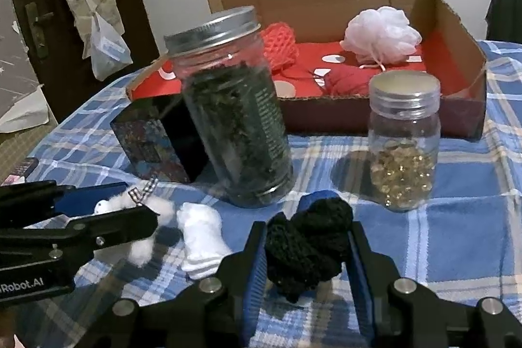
Width-wise, the big jar at (238, 120) comes in at 2.1 in.
The black knitted scrunchie at (310, 245) and the big jar at (238, 120) differ in depth, and the closer of them is the black knitted scrunchie.
